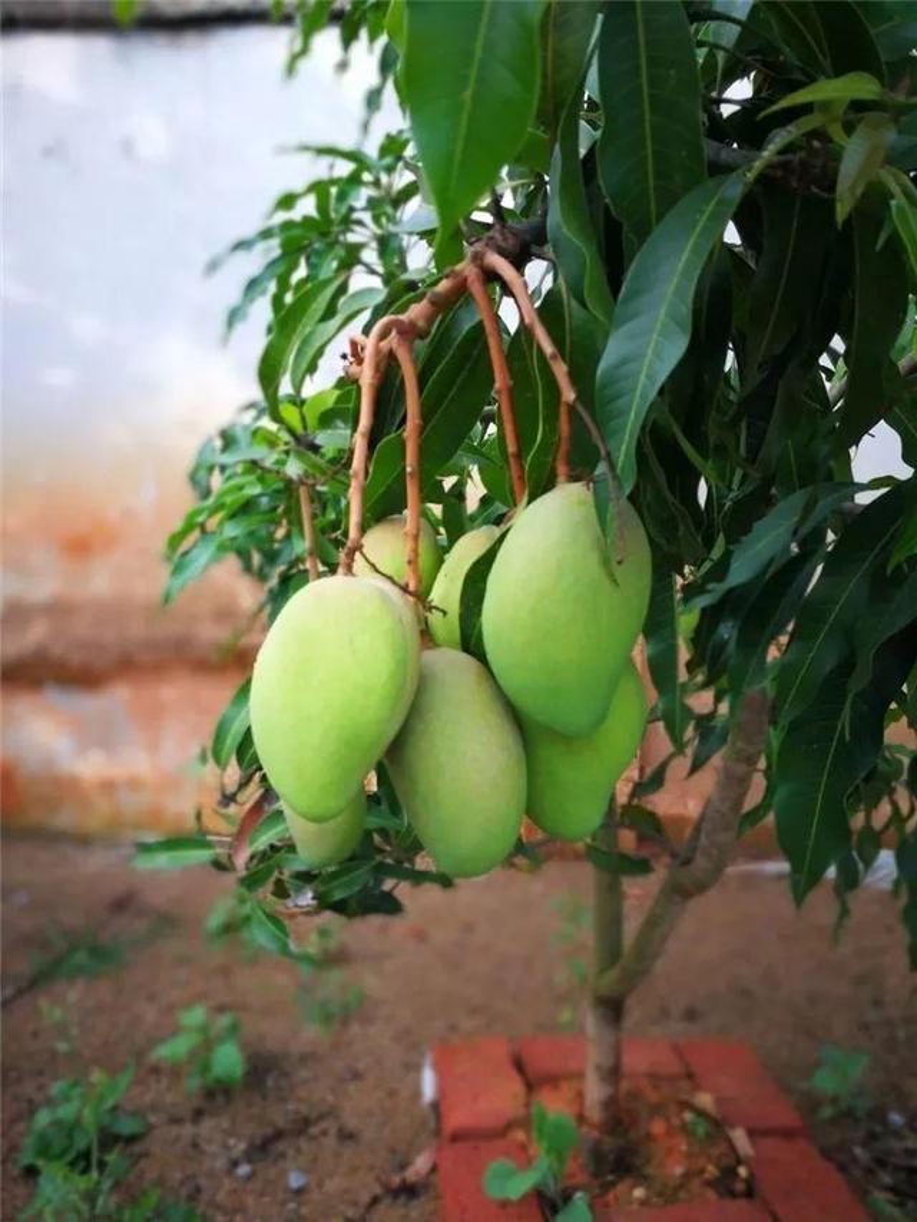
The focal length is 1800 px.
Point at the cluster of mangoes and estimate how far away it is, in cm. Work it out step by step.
Pixel: (460, 701)
Edge pixels: (271, 784), (649, 583)
Size in the image = sqrt((649 - 271)**2 + (784 - 583)**2) = 428 px
Physical size ~ 23.6 cm
Distance = focal length * physical size / size in the image = 1800 * 23.6 / 428 = 99.3 cm
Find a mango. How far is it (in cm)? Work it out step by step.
Pixel: (333, 691)
Edge pixels: (298, 811), (364, 579)
Size in the image = sqrt((364 - 298)**2 + (811 - 579)**2) = 241 px
Physical size ~ 13.2 cm
Distance = focal length * physical size / size in the image = 1800 * 13.2 / 241 = 98.6 cm
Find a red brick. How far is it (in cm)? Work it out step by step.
Pixel: (573, 1057)
Edge pixels: (519, 1057), (681, 1060)
Size in the image = sqrt((681 - 519)**2 + (1060 - 1057)**2) = 162 px
Physical size ~ 17.9 cm
Distance = focal length * physical size / size in the image = 1800 * 17.9 / 162 = 198.9 cm
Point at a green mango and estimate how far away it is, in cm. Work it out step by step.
Pixel: (565, 608)
Edge pixels: (550, 728), (582, 484)
Size in the image = sqrt((582 - 550)**2 + (728 - 484)**2) = 246 px
Physical size ~ 13.5 cm
Distance = focal length * physical size / size in the image = 1800 * 13.5 / 246 = 98.8 cm
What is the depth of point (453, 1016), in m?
2.401
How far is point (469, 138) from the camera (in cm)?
91.8
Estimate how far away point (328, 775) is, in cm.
98.6
